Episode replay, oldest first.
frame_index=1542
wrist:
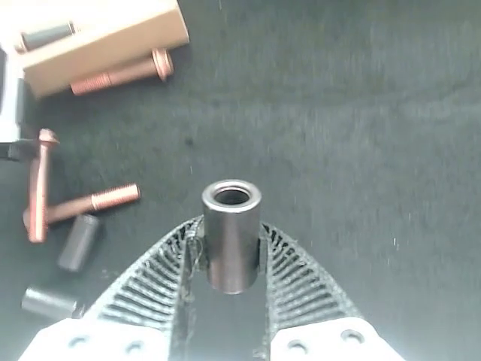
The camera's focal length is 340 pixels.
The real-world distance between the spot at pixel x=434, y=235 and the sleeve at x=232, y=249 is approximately 17.4 centimetres.
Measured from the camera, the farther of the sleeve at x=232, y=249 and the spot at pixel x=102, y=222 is the spot at pixel x=102, y=222.
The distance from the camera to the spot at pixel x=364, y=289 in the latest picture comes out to 22.3 centimetres.
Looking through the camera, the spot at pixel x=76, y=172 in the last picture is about 25.0 centimetres away.
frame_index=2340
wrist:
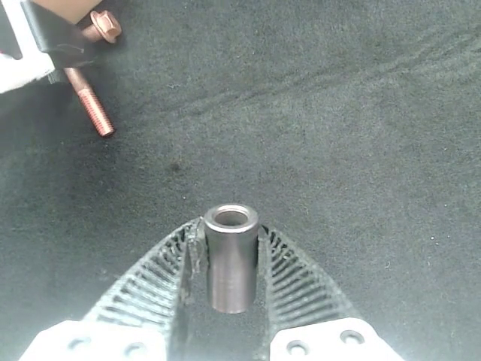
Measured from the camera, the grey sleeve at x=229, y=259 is 11.8 centimetres away.
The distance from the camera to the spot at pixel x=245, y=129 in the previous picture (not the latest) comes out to 24.9 centimetres.
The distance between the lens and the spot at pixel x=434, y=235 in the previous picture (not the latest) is 22.7 centimetres.
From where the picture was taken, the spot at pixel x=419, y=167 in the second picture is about 19.6 centimetres away.
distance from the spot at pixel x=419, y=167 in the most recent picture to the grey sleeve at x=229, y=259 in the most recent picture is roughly 13.6 centimetres
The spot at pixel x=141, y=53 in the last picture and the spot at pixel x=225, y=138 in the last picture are 8.1 centimetres apart.
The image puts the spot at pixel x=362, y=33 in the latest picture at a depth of 20.6 centimetres.
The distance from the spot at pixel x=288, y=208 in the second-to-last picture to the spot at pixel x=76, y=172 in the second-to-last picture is 15.5 centimetres.
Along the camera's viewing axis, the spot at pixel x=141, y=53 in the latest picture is 22.7 centimetres out.
